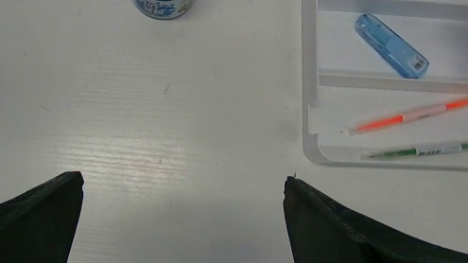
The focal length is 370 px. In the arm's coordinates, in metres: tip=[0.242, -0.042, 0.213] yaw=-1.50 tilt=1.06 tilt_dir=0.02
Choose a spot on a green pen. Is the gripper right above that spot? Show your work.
Green pen: at (442, 148)
Where the gripper would land: (169, 197)
Gap right in the picture: about 0.272 m
Gap up in the picture: about 0.052 m
Picture right, in the arm's axes = (cos(yaw), sin(yaw)) = (cos(-1.50), sin(-1.50)) = (0.071, -0.997)
Picture up, in the arm's axes = (-sin(yaw), cos(yaw)) = (0.997, 0.071)
Move = gap right * picture right + gap up * picture up = 0.272 * (0.071, -0.997) + 0.052 * (0.997, 0.071) = (0.071, -0.267) m
Goal = tip + move = (0.242, -0.042) + (0.071, -0.267) = (0.313, -0.309) m
Distance to move = sqrt(0.071^2 + (-0.267)^2) = 0.276 m
Lined up (within 0.02 m)? 0.276 >= 0.02, so no
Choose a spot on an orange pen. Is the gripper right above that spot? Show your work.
Orange pen: at (425, 112)
Where the gripper would land: (169, 197)
Gap right in the picture: about 0.256 m
Gap up in the picture: about 0.087 m
Picture right, in the arm's axes = (cos(yaw), sin(yaw)) = (cos(-1.50), sin(-1.50)) = (0.071, -0.997)
Picture up, in the arm's axes = (-sin(yaw), cos(yaw)) = (0.997, 0.071)
Move = gap right * picture right + gap up * picture up = 0.256 * (0.071, -0.997) + 0.087 * (0.997, 0.071) = (0.105, -0.249) m
Goal = tip + move = (0.242, -0.042) + (0.105, -0.249) = (0.347, -0.291) m
Distance to move = sqrt(0.105^2 + (-0.249)^2) = 0.270 m
Lined up (within 0.02 m)? 0.270 >= 0.02, so no
